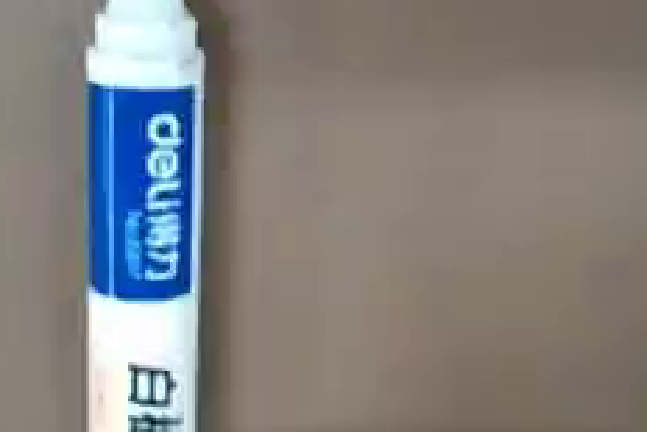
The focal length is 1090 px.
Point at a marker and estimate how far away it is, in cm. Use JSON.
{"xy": [138, 324], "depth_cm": 14.4}
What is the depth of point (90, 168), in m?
0.139
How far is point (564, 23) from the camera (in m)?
0.138
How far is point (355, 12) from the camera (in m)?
0.141
